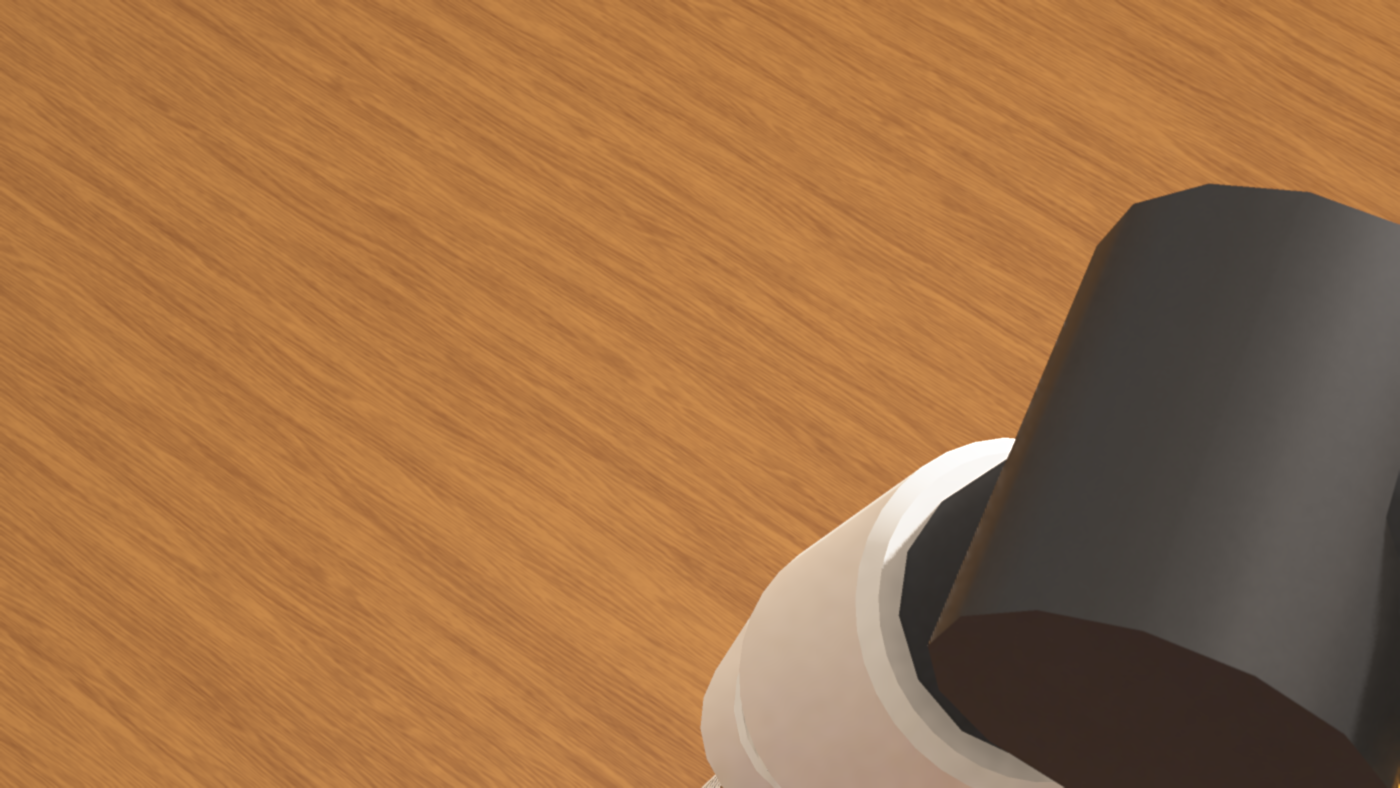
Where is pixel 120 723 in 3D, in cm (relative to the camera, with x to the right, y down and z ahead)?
(-41.2, 23.4, 166.3)

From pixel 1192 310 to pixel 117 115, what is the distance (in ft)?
5.558

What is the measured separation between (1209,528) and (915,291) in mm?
1543

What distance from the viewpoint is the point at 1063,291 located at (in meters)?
1.829

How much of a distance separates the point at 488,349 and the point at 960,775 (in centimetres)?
143.9

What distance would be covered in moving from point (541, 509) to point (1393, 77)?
79.1 cm

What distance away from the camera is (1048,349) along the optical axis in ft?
5.921

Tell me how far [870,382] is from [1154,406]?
1.489 m

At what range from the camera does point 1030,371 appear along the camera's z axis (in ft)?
5.892

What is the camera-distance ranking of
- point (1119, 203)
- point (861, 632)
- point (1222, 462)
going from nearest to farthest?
point (1222, 462) < point (861, 632) < point (1119, 203)

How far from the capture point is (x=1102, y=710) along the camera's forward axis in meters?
0.311

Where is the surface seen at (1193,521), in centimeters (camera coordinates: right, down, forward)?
(6.2, 1.6, 29.2)

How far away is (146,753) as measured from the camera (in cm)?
165.3

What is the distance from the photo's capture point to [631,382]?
179.1cm

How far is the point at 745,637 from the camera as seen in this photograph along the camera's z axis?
455 mm

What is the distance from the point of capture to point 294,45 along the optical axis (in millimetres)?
1935

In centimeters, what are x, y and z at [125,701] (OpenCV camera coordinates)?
(-41.0, 21.9, 167.1)

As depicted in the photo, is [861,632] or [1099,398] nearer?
[1099,398]

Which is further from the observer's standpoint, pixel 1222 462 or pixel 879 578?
pixel 879 578

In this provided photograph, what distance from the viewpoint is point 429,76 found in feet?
6.302

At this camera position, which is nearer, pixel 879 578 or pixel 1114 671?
pixel 1114 671

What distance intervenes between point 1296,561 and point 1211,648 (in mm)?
16

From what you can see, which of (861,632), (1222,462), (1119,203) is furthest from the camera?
(1119,203)
